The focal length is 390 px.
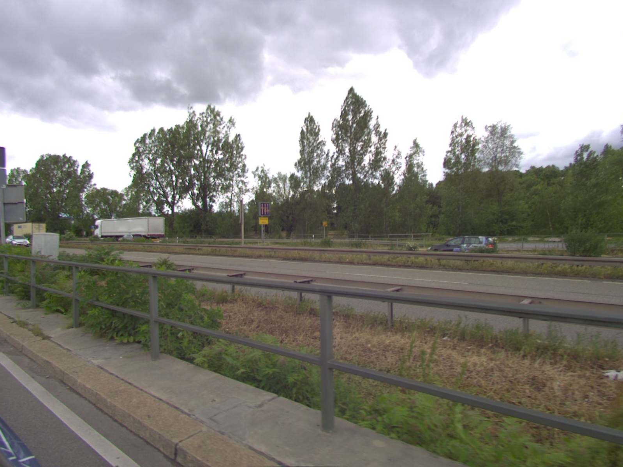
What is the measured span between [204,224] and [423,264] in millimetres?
56713

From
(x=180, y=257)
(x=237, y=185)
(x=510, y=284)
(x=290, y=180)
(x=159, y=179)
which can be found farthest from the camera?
(x=159, y=179)

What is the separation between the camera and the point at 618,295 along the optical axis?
10839mm

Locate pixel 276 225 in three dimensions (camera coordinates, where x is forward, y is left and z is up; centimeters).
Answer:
(6863, 622, 131)

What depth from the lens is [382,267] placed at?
19122 mm

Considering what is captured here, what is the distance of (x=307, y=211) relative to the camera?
186 ft

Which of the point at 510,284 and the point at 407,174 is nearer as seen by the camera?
the point at 510,284

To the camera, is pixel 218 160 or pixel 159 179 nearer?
pixel 218 160

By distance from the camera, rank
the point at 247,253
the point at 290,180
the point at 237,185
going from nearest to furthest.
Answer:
the point at 247,253, the point at 290,180, the point at 237,185

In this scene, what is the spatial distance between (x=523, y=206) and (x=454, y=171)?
8805mm

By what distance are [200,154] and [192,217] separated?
13822 mm

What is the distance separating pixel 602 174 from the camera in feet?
124

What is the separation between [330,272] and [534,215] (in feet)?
122

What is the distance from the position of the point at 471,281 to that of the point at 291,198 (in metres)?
45.2

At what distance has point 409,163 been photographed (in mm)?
49067

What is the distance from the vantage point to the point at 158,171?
65.8 meters

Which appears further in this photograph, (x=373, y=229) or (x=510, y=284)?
(x=373, y=229)

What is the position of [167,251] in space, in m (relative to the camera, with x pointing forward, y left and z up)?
(30.71, 11.47, -1.38)

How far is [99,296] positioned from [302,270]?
30.6ft

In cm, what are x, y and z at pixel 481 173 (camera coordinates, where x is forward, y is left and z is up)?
(4530, -1959, 676)

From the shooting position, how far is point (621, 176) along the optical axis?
4178 cm

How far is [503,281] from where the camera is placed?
1391 cm

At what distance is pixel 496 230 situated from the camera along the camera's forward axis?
43250 mm
